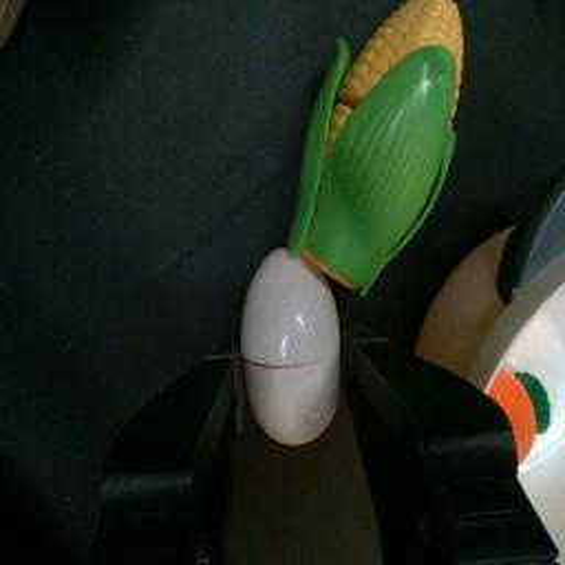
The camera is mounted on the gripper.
Operator: Give me the direct distance from the surface at (115,71) to the surface at (49,422).
A. 6 centimeters
B. 12 centimeters
Robot: B. 12 centimeters
Operator: Give me the direct distance from the surface at (62,257) to the surface at (113,73).
A. 12 centimeters
B. 3 centimeters
C. 6 centimeters
Robot: C. 6 centimeters
Operator: Give me the direct distance from the surface at (171,146) to the surface at (409,279).
A. 10 centimeters
B. 17 centimeters
Robot: A. 10 centimeters
Operator: Estimate the camera's range to the surface at (113,73).
A. 25 centimeters
B. 48 centimeters
C. 95 centimeters
D. 13 centimeters
Robot: D. 13 centimeters
Operator: Where along the depth axis is the surface at (115,71), counting from the camera?
A. 13 centimeters
B. 35 centimeters
C. 21 centimeters
Robot: A. 13 centimeters
